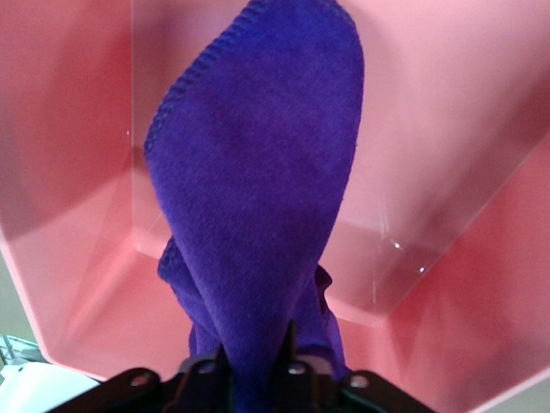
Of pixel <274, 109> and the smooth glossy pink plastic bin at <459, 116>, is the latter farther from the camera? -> Yes.
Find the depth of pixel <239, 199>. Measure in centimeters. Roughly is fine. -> About 13 centimeters.
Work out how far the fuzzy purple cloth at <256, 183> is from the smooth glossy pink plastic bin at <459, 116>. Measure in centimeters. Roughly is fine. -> About 12 centimeters.
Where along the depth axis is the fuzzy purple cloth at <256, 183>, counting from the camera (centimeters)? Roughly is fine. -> About 14 centimeters.
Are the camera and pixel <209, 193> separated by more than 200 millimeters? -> No.
